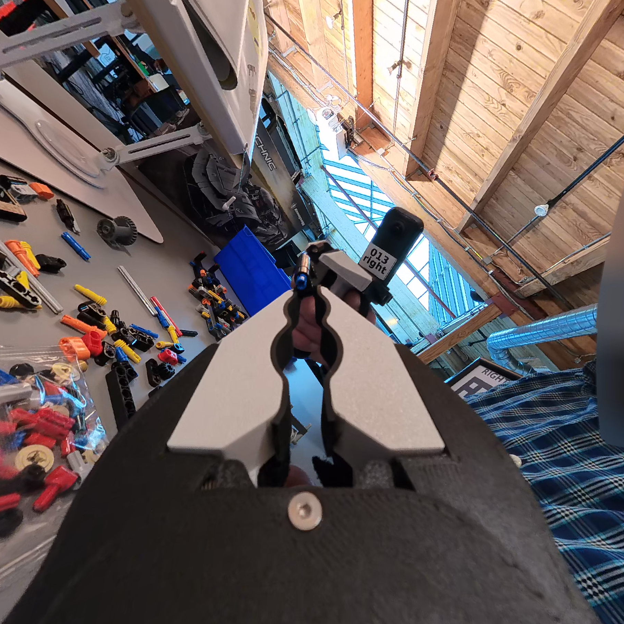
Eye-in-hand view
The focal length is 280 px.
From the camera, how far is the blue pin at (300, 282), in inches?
5.2 in
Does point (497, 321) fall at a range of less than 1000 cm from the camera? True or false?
true
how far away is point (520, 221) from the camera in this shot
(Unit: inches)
138.2 in
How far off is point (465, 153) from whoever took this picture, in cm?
357.6 cm
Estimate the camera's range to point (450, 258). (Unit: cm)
439.4 cm
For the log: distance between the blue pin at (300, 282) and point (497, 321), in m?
5.844 m
